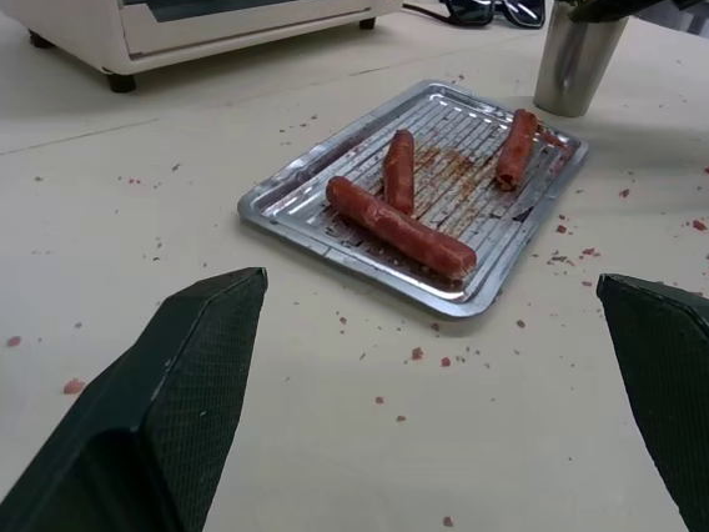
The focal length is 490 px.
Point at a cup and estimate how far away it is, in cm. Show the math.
Pixel: (577, 58)
Edges: (564, 117), (588, 24)
Size in the image = sqrt((588 - 564)^2 + (117 - 24)^2) = 96 px
Actual size ≈ 7.6 cm
Depth = focal length * actual size / size in the image = 490 * 7.6 / 96 = 38.8 cm
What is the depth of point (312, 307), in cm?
22.3
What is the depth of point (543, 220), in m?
0.292
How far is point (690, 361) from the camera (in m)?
0.072
